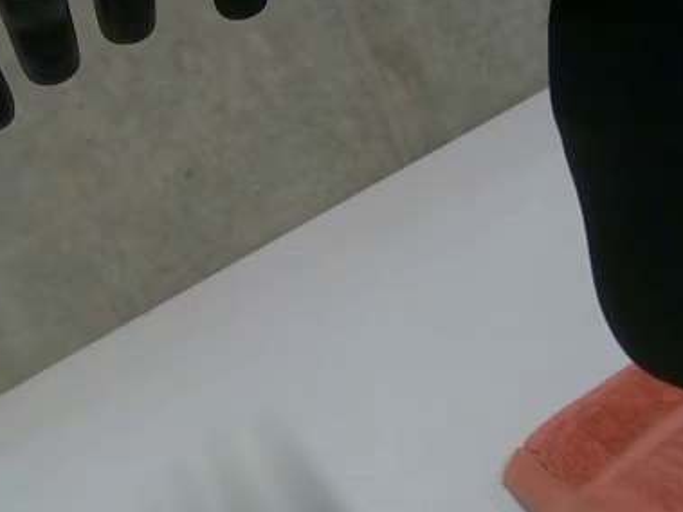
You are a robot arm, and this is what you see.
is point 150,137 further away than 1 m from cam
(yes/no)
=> no
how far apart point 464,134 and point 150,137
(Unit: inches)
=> 12.9 in
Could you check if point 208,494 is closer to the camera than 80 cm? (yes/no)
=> yes
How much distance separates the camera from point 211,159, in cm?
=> 68.7 cm
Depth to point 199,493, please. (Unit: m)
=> 0.388 m
